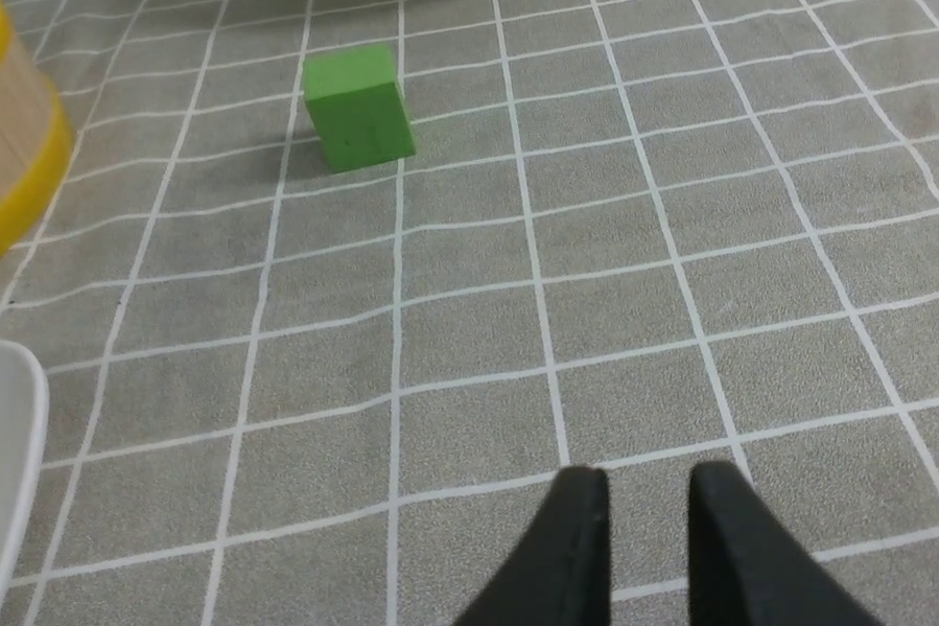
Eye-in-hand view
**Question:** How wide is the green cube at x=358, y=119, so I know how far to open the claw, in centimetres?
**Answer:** About 3.7 cm

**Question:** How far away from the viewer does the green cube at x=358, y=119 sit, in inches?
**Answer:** About 15.1 in

